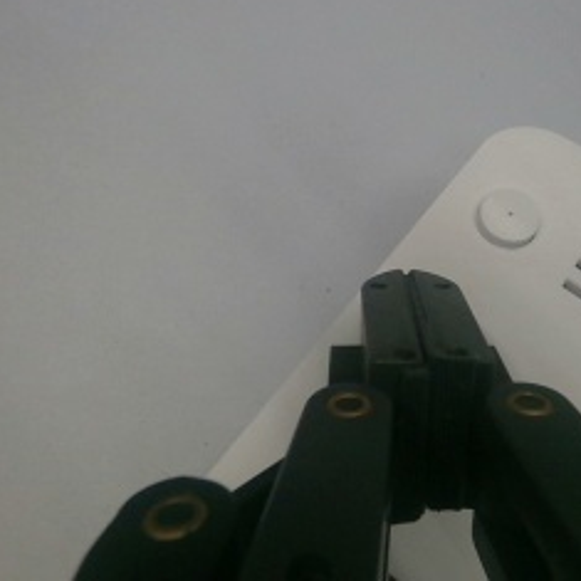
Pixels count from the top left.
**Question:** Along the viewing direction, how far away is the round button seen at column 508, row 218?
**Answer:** 12.5 cm

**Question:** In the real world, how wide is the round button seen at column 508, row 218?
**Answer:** 1.4 cm

